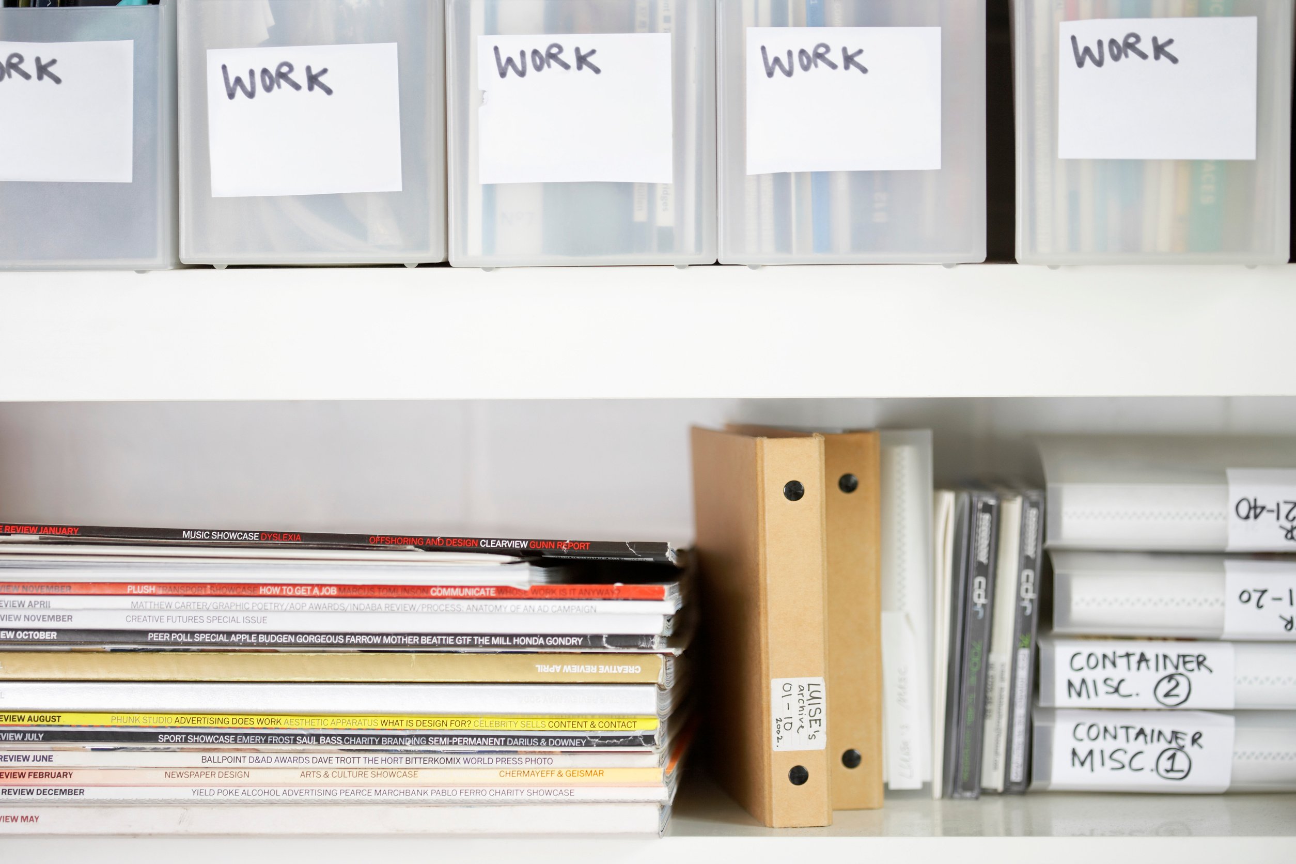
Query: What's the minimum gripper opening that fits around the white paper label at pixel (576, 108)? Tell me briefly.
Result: Roughly 0.073 meters.
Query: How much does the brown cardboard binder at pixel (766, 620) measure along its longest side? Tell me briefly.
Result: Best guess, 0.167 meters.
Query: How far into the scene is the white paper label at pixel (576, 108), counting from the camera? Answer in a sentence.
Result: I'd say 0.511 meters.
